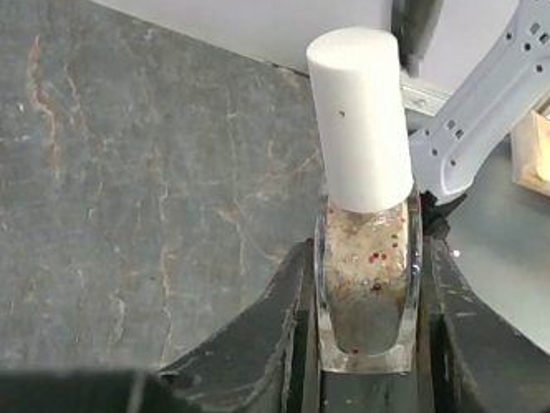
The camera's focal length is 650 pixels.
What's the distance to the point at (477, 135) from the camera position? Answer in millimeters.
505
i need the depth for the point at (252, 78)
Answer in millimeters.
796
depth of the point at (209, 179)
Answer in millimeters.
683
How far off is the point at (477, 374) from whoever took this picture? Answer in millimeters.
80
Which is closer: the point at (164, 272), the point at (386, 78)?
point at (386, 78)
